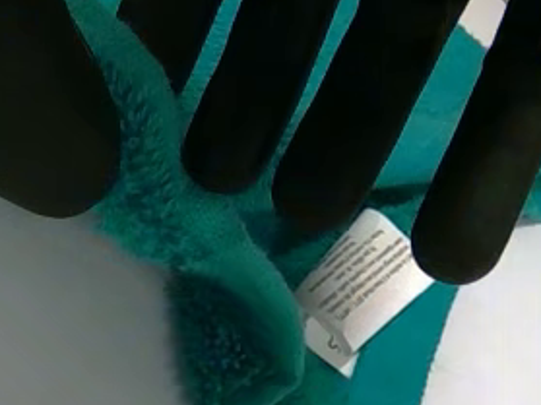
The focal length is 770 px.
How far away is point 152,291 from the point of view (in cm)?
18.2

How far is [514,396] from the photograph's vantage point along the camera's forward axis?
0.244 meters

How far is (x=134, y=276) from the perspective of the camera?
18.2cm

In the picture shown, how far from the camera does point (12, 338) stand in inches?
6.05

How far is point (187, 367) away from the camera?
0.174m

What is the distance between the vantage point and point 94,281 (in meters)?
0.174

